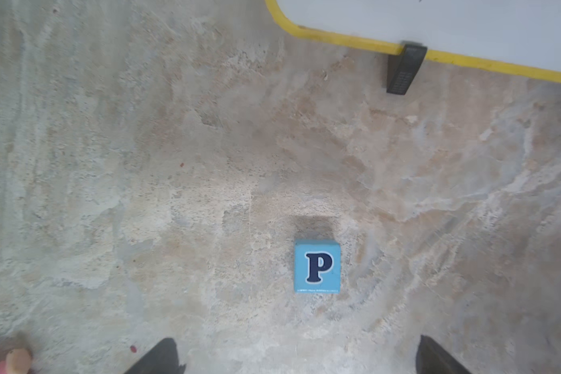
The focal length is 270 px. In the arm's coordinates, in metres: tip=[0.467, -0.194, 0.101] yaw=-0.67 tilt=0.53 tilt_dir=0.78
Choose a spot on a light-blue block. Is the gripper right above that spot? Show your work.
Light-blue block: at (316, 253)
Where the gripper would land: (291, 282)
Offset right in the image ≈ 0.014 m
Offset up in the image ≈ 0.020 m
Image right, in the arm's axes = (cos(yaw), sin(yaw)) = (cos(-0.67), sin(-0.67)) = (0.784, -0.621)
Image up, in the arm's axes = (-sin(yaw), cos(yaw)) = (0.621, 0.784)
Move = offset right × image right + offset up × image up = 0.014 × (0.784, -0.621) + 0.020 × (0.621, 0.784) = (0.023, 0.007) m
Target = tip + move = (0.467, -0.194) + (0.023, 0.007) = (0.490, -0.187) m
Distance to move = √(0.023² + 0.007²) = 0.024 m
Lined up (within 0.02 m)? 0.024 ≥ 0.02, so no
